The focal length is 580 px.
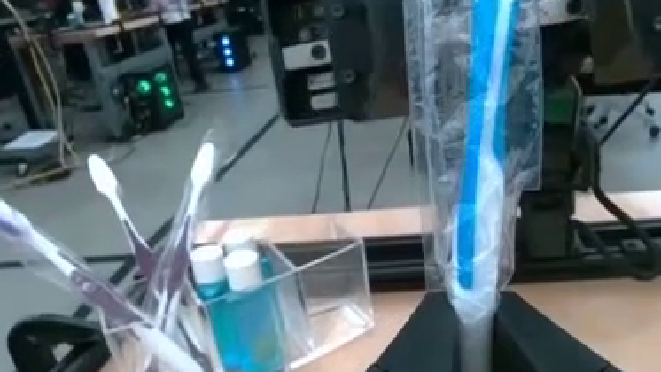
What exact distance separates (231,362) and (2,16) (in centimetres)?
453.6

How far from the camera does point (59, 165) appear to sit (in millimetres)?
4081

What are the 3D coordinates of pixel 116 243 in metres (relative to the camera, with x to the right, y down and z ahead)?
(-0.980, 0.271, 2.818)

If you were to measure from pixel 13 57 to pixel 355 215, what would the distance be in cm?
434.7

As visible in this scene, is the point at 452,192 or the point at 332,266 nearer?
the point at 452,192

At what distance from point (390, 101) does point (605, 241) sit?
0.364 m

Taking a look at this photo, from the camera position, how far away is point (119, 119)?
176.81 inches

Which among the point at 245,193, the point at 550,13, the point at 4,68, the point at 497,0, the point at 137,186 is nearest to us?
the point at 497,0

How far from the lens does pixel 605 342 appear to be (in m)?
0.384

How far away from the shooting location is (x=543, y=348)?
0.076 meters

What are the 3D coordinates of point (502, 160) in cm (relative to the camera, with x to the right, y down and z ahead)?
(2.7, -0.4, 8.9)

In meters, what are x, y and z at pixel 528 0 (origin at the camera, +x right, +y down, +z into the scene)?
(0.031, -0.029, 0.088)

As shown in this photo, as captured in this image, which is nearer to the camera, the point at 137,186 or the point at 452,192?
the point at 452,192

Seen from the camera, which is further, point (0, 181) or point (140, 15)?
point (140, 15)

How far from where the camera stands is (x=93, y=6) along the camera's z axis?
462.9 cm

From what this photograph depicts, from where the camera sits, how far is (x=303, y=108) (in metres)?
0.257

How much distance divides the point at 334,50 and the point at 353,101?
2.0 centimetres

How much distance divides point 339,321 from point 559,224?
0.201 meters

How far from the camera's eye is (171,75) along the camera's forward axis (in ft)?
15.555

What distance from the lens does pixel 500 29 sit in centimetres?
8.8

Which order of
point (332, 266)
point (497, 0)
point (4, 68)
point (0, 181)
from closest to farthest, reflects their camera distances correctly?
1. point (497, 0)
2. point (332, 266)
3. point (0, 181)
4. point (4, 68)

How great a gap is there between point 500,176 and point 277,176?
3.249 metres

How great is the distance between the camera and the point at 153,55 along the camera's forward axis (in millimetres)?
4894
